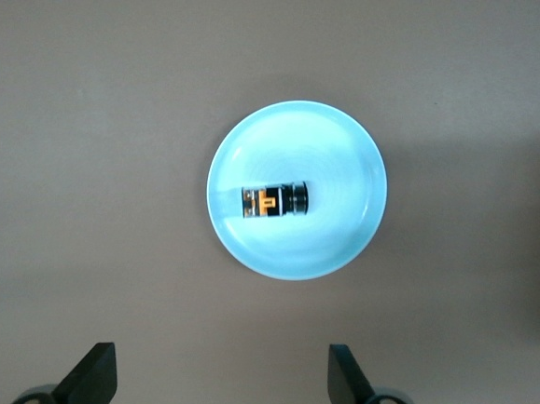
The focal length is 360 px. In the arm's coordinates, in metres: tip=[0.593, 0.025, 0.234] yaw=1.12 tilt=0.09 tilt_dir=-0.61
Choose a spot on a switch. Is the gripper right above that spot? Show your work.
Switch: at (272, 199)
Where the gripper would land: (237, 249)
Offset right in the image ≈ 0.037 m
Offset up in the image ≈ 0.055 m
Image right, in the arm's axes = (cos(yaw), sin(yaw)) = (cos(1.12), sin(1.12)) = (0.436, 0.900)
Image up, in the arm's axes = (-sin(yaw), cos(yaw)) = (-0.900, 0.436)
Move = offset right × image right + offset up × image up = 0.037 × (0.436, 0.900) + 0.055 × (-0.900, 0.436) = (-0.033, 0.057) m
Goal = tip + move = (0.593, 0.025) + (-0.033, 0.057) = (0.560, 0.082) m
Length of the move = √((-0.033)² + 0.057²) = 0.066 m
Lined up (within 0.02 m)? 0.066 ≥ 0.02, so no
